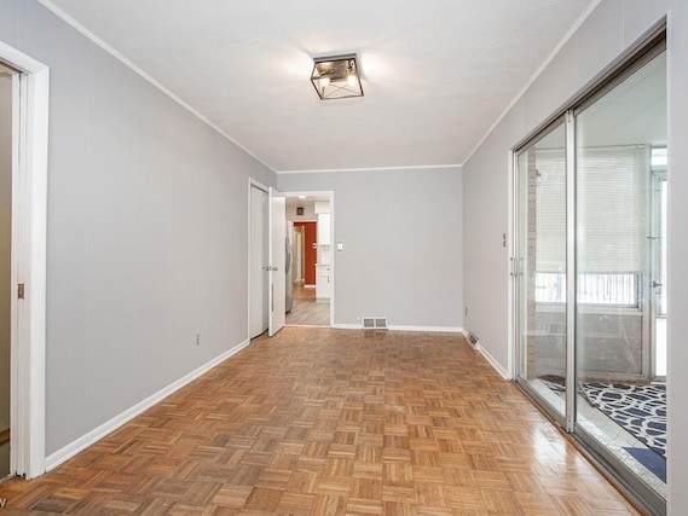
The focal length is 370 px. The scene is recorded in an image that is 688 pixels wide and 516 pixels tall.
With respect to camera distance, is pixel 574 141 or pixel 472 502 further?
pixel 574 141

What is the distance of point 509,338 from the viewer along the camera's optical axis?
356cm

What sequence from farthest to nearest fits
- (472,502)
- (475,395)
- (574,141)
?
(475,395)
(574,141)
(472,502)

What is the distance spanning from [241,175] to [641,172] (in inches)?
155

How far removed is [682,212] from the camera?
148 cm

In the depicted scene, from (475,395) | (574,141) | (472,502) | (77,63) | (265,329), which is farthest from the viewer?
(265,329)

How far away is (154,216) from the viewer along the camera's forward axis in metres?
2.86

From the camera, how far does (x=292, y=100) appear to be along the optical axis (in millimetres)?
3273

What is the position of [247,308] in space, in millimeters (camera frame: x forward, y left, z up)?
(4779, 1280, -667)

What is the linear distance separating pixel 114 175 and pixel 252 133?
1.98m

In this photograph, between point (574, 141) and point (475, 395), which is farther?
point (475, 395)

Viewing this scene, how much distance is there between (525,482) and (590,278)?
1.29 m

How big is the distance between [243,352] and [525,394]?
9.97ft

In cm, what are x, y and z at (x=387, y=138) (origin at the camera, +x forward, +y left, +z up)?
(443, -51, 143)

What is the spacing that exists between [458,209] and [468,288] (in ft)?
4.10

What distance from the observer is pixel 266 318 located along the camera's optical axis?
18.5ft

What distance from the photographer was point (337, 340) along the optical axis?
204 inches

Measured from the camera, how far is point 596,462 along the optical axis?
212 centimetres

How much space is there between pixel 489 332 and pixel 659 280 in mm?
2425

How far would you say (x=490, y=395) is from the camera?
3172 millimetres

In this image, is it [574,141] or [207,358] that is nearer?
[574,141]

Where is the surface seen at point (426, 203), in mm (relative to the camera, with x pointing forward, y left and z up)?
(5832, -1277, 854)

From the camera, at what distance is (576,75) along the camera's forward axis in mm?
2284
